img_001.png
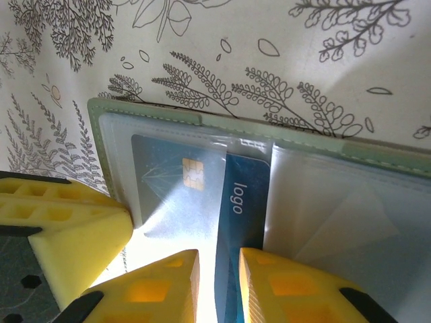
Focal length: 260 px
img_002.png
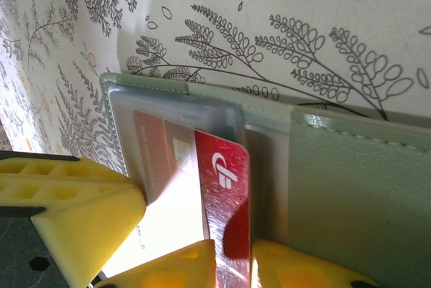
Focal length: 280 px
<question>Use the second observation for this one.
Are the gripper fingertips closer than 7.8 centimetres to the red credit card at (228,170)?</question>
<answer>Yes</answer>
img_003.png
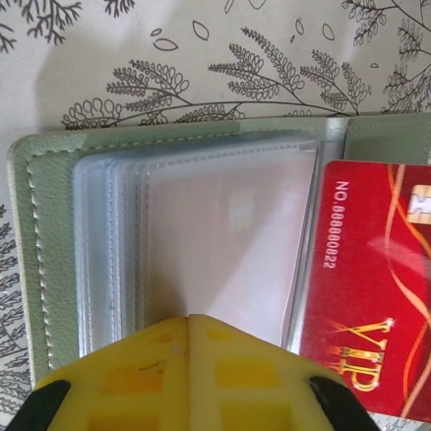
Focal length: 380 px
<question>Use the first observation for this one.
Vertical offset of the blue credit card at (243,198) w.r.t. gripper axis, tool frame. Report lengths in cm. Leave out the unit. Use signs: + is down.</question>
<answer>-2.5</answer>
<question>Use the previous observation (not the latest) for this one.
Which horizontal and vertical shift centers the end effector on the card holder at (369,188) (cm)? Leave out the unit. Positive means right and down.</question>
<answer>[+2.9, -3.8]</answer>
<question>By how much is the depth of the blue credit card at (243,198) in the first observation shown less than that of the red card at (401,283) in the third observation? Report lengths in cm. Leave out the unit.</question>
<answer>2.5</answer>
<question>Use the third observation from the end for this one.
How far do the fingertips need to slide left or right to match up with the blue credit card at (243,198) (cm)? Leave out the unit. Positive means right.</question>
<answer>+0.7</answer>
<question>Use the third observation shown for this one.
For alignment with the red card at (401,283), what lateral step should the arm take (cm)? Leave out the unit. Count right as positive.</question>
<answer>+6.1</answer>
